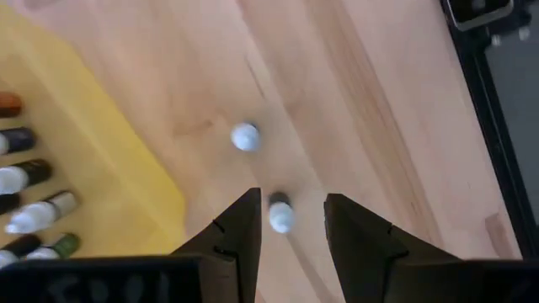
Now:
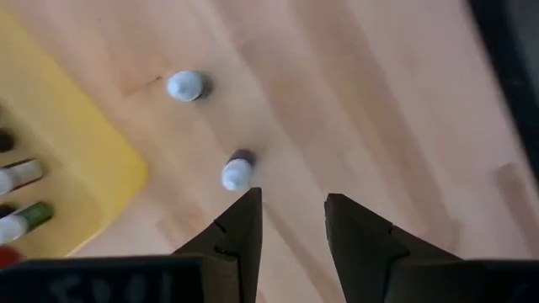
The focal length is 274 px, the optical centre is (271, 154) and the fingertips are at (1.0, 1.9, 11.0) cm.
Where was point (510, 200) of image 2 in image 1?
[495, 243]
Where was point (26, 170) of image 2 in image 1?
[65, 204]
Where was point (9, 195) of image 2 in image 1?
[46, 227]
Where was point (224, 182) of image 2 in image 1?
[274, 224]
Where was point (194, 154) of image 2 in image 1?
[234, 193]
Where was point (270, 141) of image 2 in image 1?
[305, 186]
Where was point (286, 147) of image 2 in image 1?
[319, 192]
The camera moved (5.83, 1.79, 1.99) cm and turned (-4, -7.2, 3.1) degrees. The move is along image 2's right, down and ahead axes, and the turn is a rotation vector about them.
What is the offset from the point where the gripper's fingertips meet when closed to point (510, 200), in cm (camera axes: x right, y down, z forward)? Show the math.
In image 1: (495, 243)
Lens distortion: small
Corrected for the turn = (495, 243) rotated by (4, 7.2, -3.1) degrees = (559, 217)
Disparity in x = 559 - 510 = 49 px
Pixels from centre = 559 - 271 = 288 px
Depth = (focal length * move right - pixels from centre * move ahead) / disparity = (274 * 5.83 - 288 * 1.99) / 49 = (1597.42 - 573.12) / 49 = 1024.3 / 49 = 20.9 cm
Right of the camera ~ 18.5 cm
Down from the camera ~ 3.6 cm
Offset = (right, down, depth) - fingertips = (18.5, 3.6, 20.9) - (1.0, 1.9, 11.0) = (17.5, 1.7, 9.9) cm
Would closing now pinch that exact spot? no
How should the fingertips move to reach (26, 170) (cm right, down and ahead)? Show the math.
In image 1: (65, 204)
Lens distortion: small
Corrected for the turn = (65, 204) rotated by (4, 7.2, -3.1) degrees = (118, 190)
Disparity in x = 118 - 26 = 92 px
Pixels from centre = 118 - 271 = -153 px
Depth = (focal length * move right - pixels from centre * move ahead) / disparity = (274 * 5.83 - (-153) * 1.99) / 92 = (1597.42 - (-304.47)) / 92 = 1901.89 / 92 = 20.7 cm
Right of the camera ~ -18.8 cm
Down from the camera ~ 1.2 cm
Offset = (right, down, depth) - fingertips = (-18.8, 1.2, 20.7) - (1.0, 1.9, 11.0) = (-19.8, -0.7, 9.7) cm
Would closing now pinch that exact spot? no
